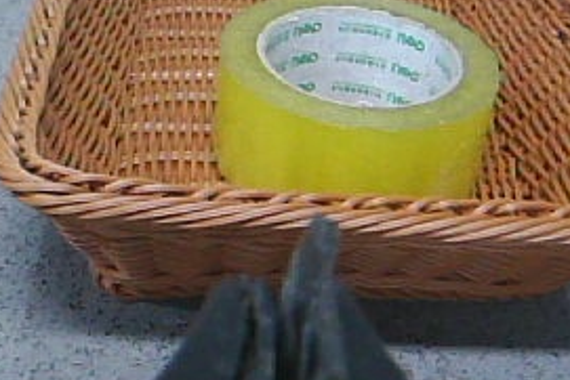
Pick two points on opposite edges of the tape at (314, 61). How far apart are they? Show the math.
Actual span: about 10.3 cm
Opposite edges: (218, 87), (494, 99)
Span in the image = sqrt((494 - 218)^2 + (99 - 87)^2) = 276 px
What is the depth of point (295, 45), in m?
0.434
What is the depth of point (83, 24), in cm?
44.1
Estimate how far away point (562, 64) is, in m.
0.448
